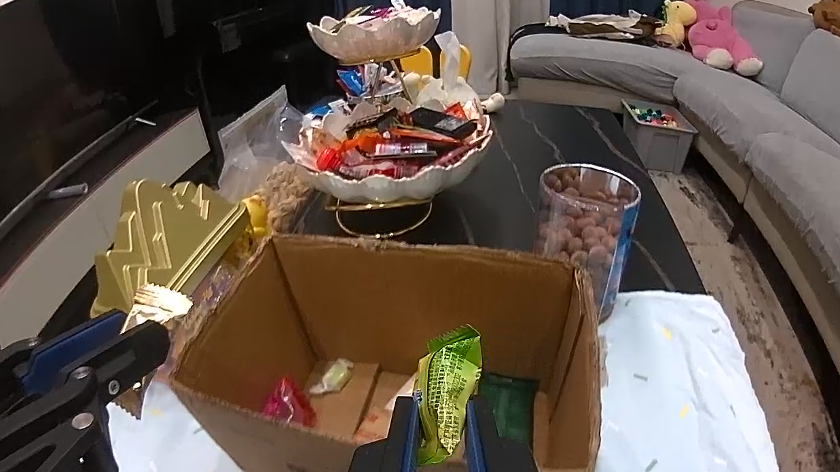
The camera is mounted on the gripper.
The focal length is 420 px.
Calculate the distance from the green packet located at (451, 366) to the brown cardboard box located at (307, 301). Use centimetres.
24.6
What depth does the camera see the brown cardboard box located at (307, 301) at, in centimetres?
33.6
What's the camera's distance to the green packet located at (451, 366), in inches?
4.7
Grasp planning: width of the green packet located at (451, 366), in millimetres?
14
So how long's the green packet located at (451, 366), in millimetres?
40
